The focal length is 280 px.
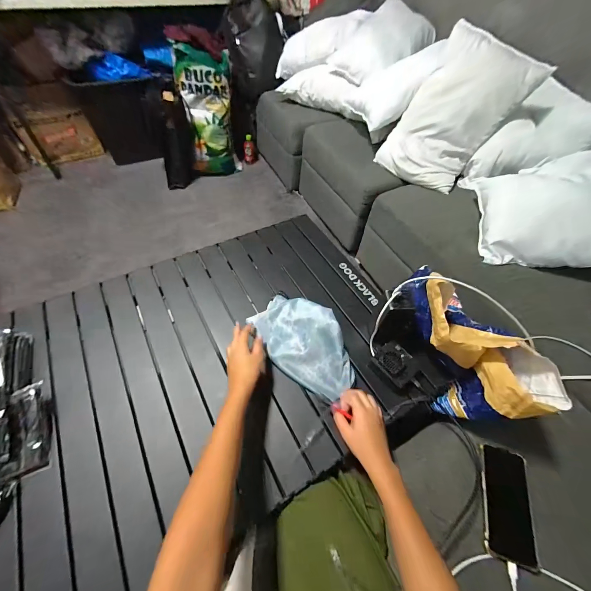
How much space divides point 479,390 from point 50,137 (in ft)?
7.729

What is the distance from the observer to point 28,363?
53.9 centimetres

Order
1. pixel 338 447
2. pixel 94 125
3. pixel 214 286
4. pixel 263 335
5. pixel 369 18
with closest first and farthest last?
pixel 338 447
pixel 263 335
pixel 214 286
pixel 369 18
pixel 94 125

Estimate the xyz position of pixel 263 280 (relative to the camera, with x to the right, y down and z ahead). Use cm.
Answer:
(-8.1, -3.8, 71.0)

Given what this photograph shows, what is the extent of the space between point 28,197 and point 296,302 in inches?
70.59

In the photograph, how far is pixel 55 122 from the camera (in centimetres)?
159.3

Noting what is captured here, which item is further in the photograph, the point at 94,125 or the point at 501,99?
the point at 94,125

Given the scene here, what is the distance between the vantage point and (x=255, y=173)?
1.762 metres

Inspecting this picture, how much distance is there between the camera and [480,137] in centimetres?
95.9

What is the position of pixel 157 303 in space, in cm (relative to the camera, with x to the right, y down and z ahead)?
(-32.1, 2.0, 64.2)

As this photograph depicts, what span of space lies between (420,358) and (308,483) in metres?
0.359

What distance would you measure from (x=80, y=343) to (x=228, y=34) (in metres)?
1.627

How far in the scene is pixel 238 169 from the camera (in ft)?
5.754

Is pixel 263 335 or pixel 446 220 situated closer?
pixel 263 335

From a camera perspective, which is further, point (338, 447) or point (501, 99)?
point (501, 99)

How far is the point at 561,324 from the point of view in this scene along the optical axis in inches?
30.07

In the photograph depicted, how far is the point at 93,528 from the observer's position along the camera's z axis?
41.1 centimetres

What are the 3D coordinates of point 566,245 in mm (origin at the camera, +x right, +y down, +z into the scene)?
(744, -138, 756)

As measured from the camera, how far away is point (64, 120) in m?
1.629

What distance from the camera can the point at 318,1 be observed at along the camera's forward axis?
61.14 inches

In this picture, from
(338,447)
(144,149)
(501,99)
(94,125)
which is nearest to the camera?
(338,447)

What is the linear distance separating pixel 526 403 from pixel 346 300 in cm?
38.3

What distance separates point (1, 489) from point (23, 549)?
0.092 meters
